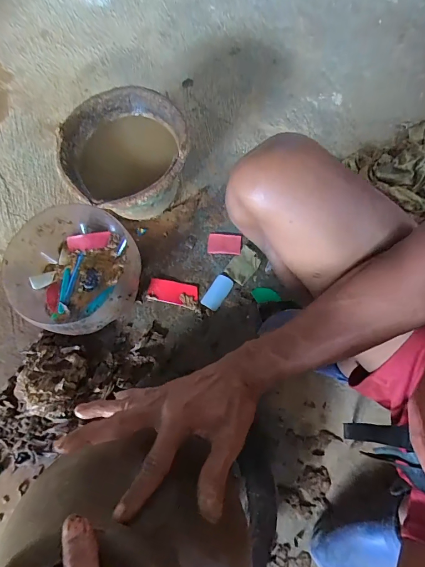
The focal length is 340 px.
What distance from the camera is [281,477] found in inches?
24.29

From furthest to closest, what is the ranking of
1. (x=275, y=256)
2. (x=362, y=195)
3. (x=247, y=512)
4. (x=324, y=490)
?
1. (x=324, y=490)
2. (x=247, y=512)
3. (x=275, y=256)
4. (x=362, y=195)

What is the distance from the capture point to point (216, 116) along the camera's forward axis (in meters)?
0.894

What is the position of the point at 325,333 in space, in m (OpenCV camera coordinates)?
(0.111, 0.048, 0.335)

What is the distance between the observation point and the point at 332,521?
58.6 centimetres

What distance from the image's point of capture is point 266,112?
874mm

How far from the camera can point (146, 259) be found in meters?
0.749

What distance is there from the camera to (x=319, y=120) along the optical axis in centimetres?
83.2

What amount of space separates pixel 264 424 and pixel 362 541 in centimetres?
22.0

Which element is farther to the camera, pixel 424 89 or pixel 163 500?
pixel 424 89

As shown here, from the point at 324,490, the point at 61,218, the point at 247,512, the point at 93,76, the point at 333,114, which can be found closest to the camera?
the point at 247,512

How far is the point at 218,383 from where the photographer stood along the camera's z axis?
335 millimetres

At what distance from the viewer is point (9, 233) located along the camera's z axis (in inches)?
31.73

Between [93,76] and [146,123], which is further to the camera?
[93,76]

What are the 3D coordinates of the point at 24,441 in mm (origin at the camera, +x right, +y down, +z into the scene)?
(-344, 290, 630)

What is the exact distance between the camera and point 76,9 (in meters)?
1.035

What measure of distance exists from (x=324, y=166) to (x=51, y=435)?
63.3cm

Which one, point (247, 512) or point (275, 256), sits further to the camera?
point (247, 512)

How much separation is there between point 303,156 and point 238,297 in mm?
410

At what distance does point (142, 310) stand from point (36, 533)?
0.461 meters

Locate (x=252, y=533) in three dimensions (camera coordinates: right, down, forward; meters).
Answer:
(0.060, 0.379, 0.521)

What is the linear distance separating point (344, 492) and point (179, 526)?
427 mm

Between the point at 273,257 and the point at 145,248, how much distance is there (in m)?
0.413
